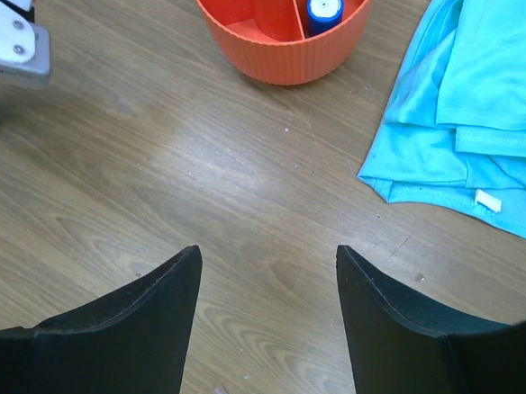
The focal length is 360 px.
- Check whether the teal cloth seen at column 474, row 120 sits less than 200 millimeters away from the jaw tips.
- no
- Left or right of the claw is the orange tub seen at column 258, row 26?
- left
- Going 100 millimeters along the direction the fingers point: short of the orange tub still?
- yes
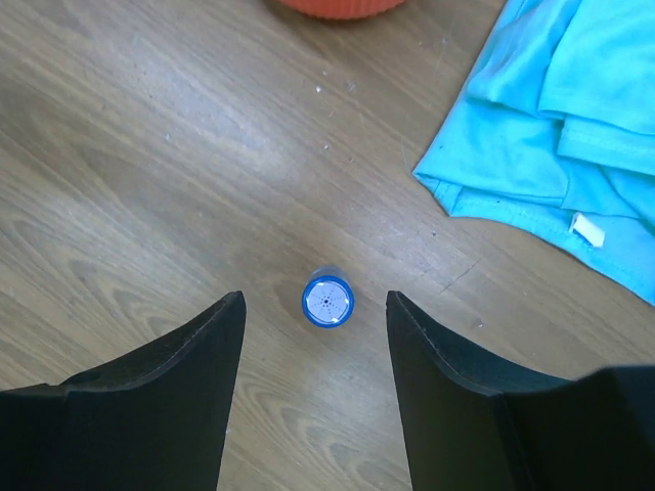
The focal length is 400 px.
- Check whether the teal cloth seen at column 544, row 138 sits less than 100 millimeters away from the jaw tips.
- no
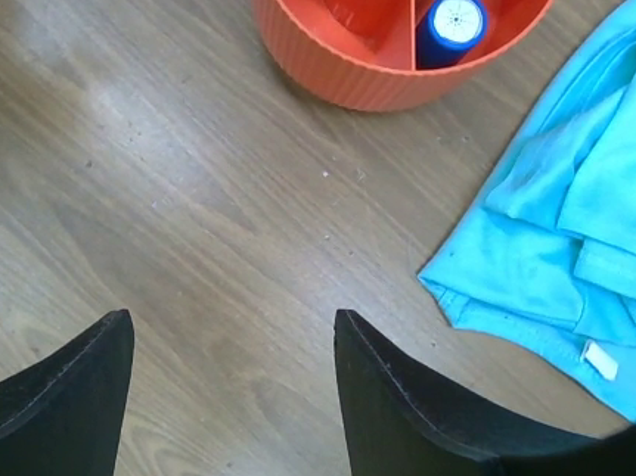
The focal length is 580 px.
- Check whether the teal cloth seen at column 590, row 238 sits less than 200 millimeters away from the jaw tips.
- no
